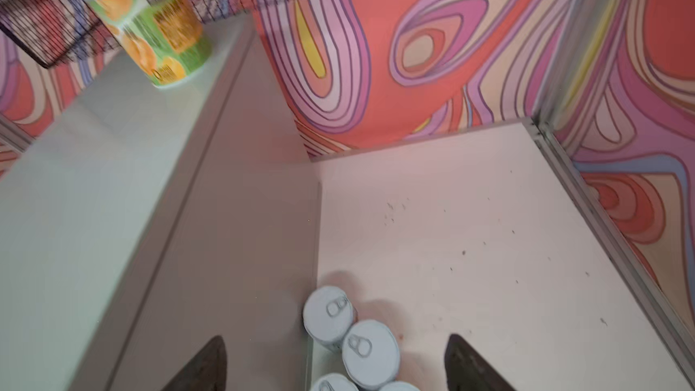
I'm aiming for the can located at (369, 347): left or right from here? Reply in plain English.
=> Right!
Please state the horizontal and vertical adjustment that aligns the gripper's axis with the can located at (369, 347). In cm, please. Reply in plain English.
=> It's 5.4 cm right and 24.4 cm down.
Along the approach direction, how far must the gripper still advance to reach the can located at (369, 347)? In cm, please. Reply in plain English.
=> About 17.6 cm along the axis.
